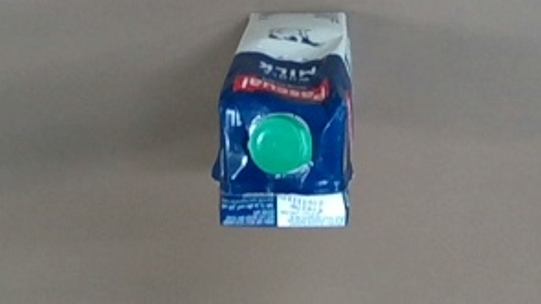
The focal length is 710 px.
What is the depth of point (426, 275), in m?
0.625
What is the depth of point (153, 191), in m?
0.609
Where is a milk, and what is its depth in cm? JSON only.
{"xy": [285, 141], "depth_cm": 37.5}
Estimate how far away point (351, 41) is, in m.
0.567
